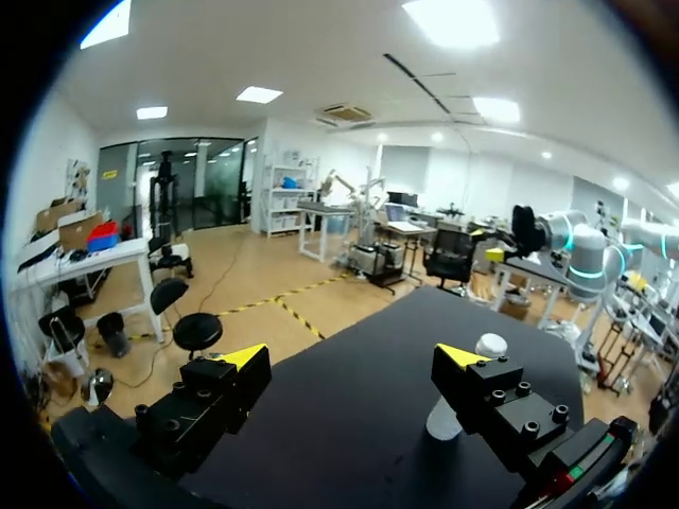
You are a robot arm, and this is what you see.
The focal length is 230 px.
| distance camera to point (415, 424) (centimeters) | 32.5 |
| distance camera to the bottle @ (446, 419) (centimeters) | 26.7 |
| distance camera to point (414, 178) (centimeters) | 321.7 |
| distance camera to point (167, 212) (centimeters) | 202.5 |
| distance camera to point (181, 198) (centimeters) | 383.8 |
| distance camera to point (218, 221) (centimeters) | 465.5 |
